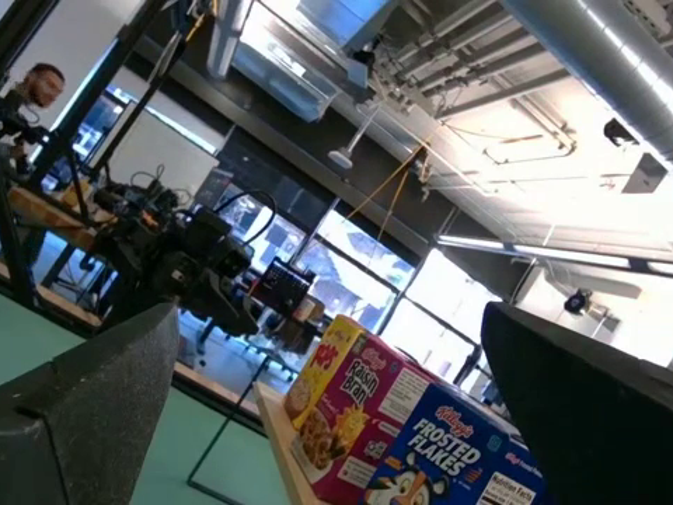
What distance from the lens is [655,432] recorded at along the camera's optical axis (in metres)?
0.067

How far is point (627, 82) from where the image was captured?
5.516 feet

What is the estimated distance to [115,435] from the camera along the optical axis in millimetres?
77

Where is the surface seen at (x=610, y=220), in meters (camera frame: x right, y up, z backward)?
(1.726, 0.200, -3.011)

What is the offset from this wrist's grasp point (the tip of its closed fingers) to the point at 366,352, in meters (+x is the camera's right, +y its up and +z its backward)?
(0.015, -0.050, -0.207)

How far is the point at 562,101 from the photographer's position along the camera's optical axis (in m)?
2.521

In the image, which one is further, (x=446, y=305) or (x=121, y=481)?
(x=446, y=305)

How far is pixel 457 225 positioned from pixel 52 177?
3160mm

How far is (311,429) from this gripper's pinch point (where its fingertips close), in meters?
0.229

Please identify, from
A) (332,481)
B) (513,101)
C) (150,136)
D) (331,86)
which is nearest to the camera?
(332,481)

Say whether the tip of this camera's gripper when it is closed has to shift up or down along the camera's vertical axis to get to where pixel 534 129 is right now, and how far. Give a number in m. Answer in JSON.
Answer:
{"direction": "up", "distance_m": 0.751}

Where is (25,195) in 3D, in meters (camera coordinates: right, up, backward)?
(-0.564, 0.103, -0.809)

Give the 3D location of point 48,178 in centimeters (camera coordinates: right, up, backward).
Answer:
(-62.2, 15.9, -96.5)

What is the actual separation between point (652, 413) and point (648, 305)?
381.8 cm

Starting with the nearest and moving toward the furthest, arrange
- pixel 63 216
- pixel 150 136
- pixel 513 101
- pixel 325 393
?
pixel 325 393 < pixel 63 216 < pixel 150 136 < pixel 513 101

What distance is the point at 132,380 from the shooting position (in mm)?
82

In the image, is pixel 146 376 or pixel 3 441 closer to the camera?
pixel 3 441

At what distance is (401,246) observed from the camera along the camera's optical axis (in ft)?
11.768

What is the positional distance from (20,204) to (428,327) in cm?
288.9

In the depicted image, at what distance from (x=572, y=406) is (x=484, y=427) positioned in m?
0.176

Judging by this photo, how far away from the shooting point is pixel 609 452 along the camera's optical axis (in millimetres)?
75

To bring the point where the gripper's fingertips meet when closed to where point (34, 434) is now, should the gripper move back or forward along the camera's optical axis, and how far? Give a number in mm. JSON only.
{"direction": "back", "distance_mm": 53}

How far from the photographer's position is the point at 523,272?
3.672 m

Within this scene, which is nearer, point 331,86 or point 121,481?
point 121,481

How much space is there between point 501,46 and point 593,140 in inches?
28.71

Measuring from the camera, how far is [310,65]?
122.43 inches
